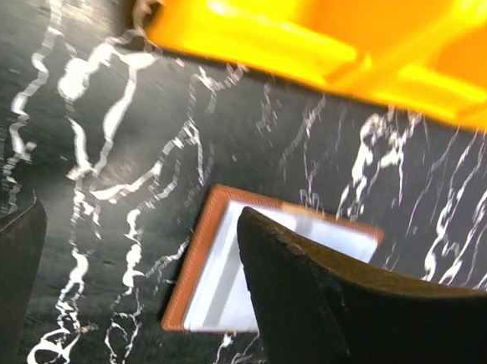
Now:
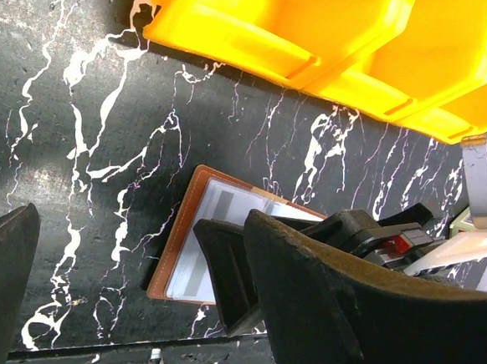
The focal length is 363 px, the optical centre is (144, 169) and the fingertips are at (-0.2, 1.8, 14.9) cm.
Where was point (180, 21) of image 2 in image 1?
[190, 21]
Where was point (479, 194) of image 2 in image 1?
out of view
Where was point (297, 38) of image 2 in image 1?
[343, 34]
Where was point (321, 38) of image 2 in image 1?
[374, 32]
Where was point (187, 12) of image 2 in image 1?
[198, 9]
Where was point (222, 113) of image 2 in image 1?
[249, 122]
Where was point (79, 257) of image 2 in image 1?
[87, 283]
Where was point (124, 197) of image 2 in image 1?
[136, 218]
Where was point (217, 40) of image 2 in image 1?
[238, 42]
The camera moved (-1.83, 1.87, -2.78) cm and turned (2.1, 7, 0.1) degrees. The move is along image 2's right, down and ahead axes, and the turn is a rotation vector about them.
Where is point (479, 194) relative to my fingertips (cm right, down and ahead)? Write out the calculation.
Same point in image 1: out of view, so can't triangulate
Depth ~ 15.1 cm
Right of the camera ~ 14.2 cm
Down from the camera ~ 1.1 cm
Offset = (right, down, depth) - fingertips = (14.2, 1.1, 15.1) - (-0.2, 1.8, 14.9) = (14.4, -0.7, 0.2) cm
If I closed now, would that point be between the fingertips? no
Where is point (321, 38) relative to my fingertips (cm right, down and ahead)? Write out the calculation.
Same point in image 1: (374, 32)
Lens distortion: small
Without the rotation = (374, 32) rotated by (-2.1, -7, -0.1) degrees = (313, 55)
Parallax in y = 55 - 38 = 17 px
Pixels from centre = 55 - 169 = -114 px
Depth = (focal length * move down - pixels from centre * move ahead) / parallax = (363 * 1.87 - (-114) * (-2.78)) / 17 = (678.81 - 316.92) / 17 = 361.89 / 17 = 21.3 cm
Right of the camera ~ 10.5 cm
Down from the camera ~ -7.8 cm
Offset = (right, down, depth) - fingertips = (10.5, -7.8, 21.3) - (-0.2, 1.8, 14.9) = (10.7, -9.6, 6.4) cm
If I closed now, would that point be between the fingertips? no
